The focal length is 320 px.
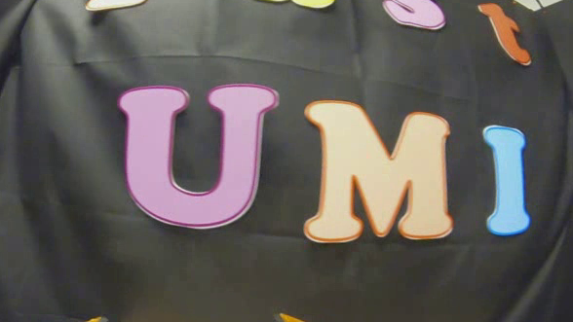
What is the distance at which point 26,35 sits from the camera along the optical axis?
54.2 centimetres

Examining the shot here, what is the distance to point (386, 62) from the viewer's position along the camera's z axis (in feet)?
2.153

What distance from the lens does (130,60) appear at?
1.954 ft

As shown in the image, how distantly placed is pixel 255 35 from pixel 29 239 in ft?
2.503

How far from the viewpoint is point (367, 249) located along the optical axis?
0.597 m

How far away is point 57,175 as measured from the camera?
1.826 feet

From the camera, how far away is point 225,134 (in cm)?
57.2

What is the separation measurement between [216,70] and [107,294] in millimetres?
623

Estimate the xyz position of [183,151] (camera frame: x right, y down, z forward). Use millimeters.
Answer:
(-198, -23, 581)

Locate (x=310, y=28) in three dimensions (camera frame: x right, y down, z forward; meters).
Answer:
(0.073, -0.335, 0.650)

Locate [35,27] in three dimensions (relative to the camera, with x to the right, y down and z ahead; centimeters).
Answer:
(-60.7, -43.2, 54.9)

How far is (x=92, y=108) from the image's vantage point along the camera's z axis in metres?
0.577

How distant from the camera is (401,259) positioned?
603 mm

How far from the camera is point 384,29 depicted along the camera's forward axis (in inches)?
26.51

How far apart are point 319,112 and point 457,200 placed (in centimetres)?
38.4

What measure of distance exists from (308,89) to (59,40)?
615 mm

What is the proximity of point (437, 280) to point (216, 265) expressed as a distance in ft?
1.644

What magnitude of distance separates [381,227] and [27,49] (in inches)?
37.74
